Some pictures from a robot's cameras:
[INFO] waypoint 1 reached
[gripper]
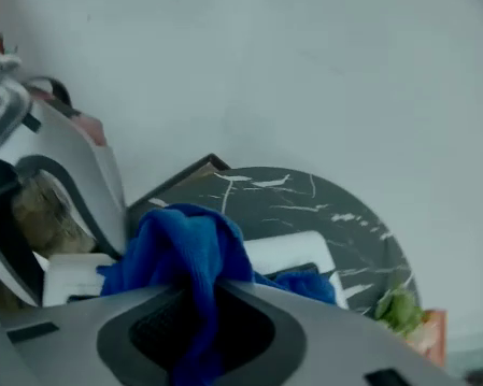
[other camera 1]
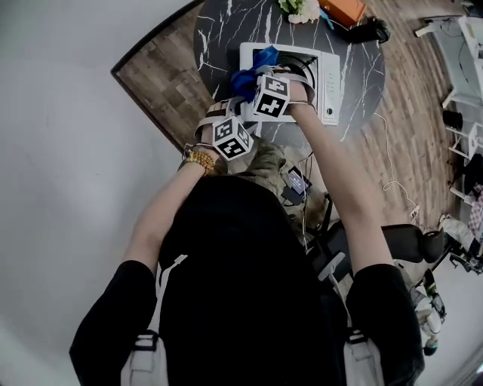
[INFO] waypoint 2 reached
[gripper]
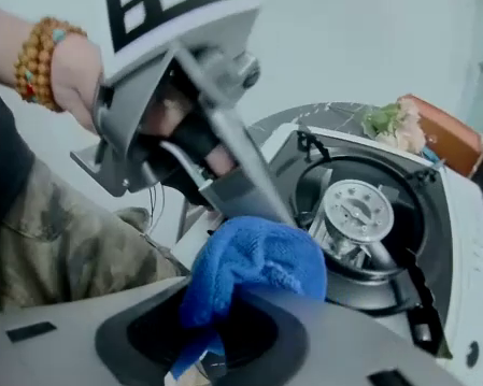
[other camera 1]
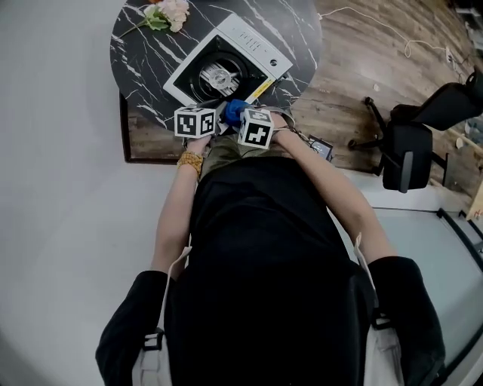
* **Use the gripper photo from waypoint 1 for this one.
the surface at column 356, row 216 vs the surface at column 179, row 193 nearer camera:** surface at column 179, row 193
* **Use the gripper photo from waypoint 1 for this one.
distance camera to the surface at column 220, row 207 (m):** 0.245
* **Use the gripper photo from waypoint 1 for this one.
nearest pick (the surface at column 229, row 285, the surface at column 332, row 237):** surface at column 229, row 285
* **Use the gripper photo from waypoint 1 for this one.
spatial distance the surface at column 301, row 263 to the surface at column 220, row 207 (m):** 0.140
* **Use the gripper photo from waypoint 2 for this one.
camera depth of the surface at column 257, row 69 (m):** 0.121
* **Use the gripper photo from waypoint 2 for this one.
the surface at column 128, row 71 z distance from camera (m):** 0.061
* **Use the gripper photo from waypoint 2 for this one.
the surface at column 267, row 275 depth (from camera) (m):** 0.070
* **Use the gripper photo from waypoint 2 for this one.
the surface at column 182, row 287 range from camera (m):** 0.063
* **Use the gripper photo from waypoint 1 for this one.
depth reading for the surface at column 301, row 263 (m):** 0.151
